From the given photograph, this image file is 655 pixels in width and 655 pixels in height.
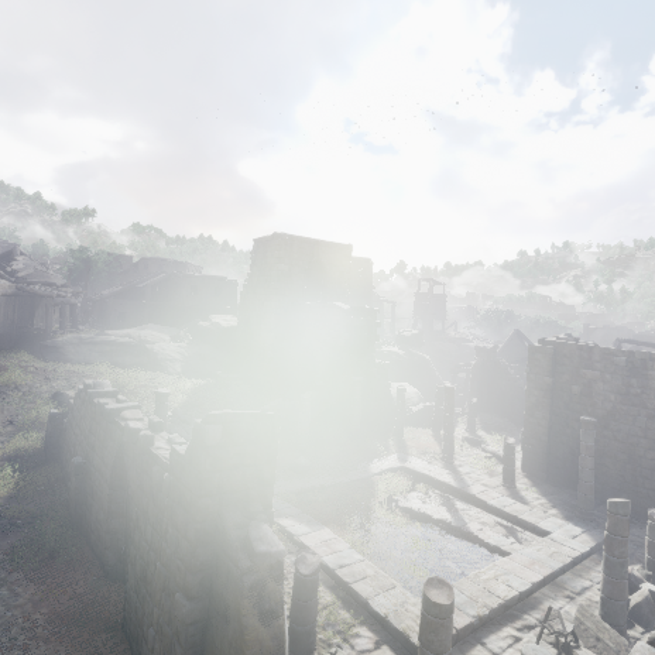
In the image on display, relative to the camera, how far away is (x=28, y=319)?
33067 millimetres

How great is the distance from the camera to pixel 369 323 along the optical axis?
2818 centimetres

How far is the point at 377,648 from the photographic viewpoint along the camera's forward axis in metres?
11.0

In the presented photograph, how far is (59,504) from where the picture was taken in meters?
15.4

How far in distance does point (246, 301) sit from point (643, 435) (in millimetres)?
25032

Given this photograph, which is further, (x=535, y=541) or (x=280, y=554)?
(x=535, y=541)

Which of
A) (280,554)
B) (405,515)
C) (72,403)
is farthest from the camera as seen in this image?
(405,515)

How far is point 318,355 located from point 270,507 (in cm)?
1988

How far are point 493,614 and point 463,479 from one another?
9100mm

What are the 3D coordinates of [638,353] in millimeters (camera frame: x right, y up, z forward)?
(13622, -1099, 19580)

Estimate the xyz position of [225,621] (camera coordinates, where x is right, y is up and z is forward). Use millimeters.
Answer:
(-1399, -4027, 6695)

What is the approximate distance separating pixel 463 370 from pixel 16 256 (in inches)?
1611

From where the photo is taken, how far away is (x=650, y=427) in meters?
19.4

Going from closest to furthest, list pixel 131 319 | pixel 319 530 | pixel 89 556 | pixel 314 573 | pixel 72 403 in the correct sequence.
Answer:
pixel 314 573, pixel 89 556, pixel 319 530, pixel 72 403, pixel 131 319

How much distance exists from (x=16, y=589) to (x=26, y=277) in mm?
31226

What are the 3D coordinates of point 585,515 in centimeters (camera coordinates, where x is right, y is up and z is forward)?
(1031, -745, 1857)

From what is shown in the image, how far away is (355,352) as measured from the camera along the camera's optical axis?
2978cm

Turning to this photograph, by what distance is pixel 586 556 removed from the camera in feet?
50.6

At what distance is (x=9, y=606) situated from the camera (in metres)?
10.8

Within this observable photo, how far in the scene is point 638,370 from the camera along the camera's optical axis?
19651mm

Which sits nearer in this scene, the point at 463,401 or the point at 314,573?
the point at 314,573

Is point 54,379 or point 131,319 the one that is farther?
point 131,319

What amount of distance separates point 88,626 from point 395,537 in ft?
31.7
